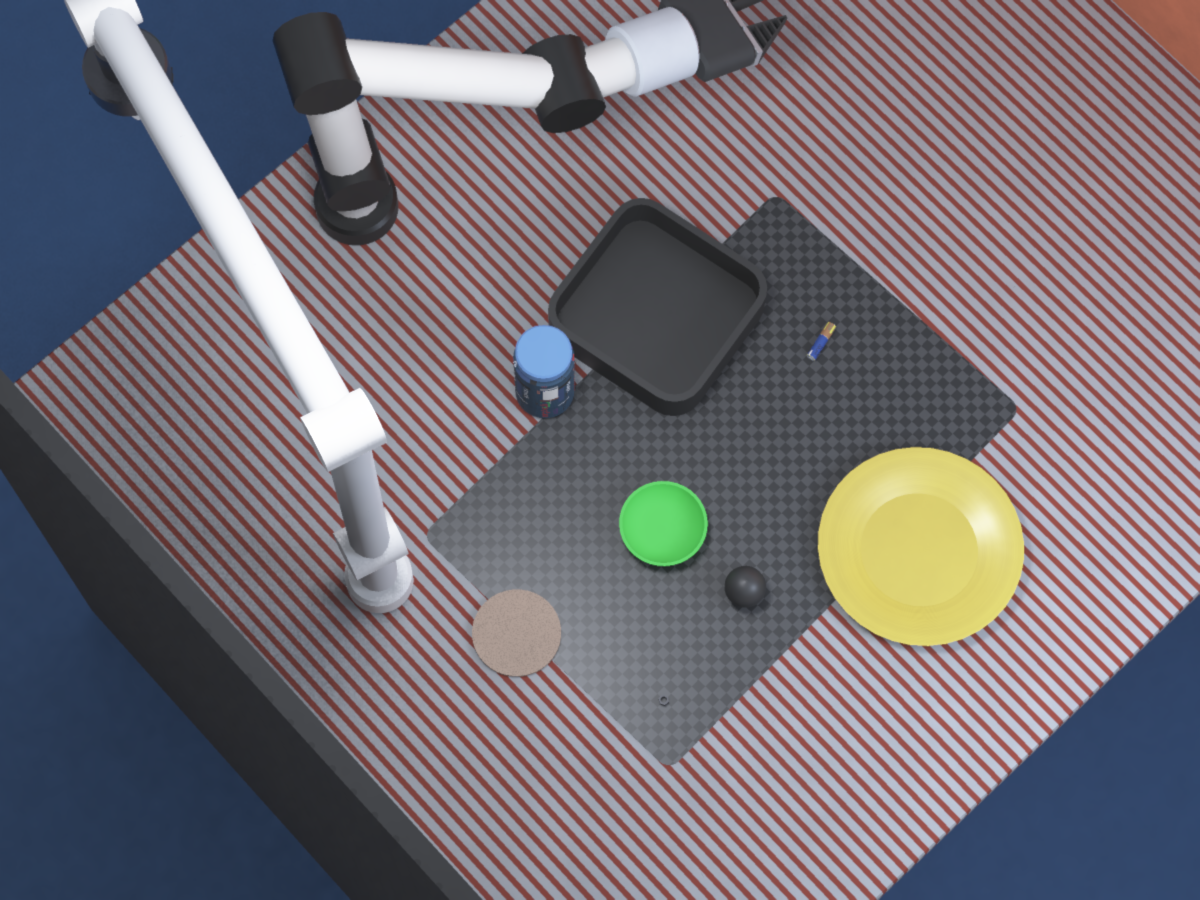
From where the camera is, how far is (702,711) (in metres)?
2.843

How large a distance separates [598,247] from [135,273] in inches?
43.81

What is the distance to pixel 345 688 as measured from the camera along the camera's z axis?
2.848 metres

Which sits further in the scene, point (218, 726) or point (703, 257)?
point (218, 726)

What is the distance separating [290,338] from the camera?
2417 mm

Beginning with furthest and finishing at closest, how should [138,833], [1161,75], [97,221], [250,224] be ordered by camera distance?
[97,221], [138,833], [1161,75], [250,224]

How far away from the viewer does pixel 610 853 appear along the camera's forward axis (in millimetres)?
2798

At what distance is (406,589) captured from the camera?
9.343 ft

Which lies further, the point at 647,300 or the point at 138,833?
the point at 138,833

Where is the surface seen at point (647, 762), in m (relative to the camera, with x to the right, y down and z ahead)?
(0.048, 0.315, 2.827)

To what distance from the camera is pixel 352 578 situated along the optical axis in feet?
9.342

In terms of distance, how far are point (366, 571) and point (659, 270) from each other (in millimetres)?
496

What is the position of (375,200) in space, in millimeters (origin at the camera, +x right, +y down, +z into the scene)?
(-234, -260, 2913)

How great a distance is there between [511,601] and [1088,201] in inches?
30.05

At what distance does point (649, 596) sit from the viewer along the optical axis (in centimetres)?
288.0

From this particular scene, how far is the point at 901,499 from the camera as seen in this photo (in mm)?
2910

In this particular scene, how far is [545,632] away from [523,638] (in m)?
0.023
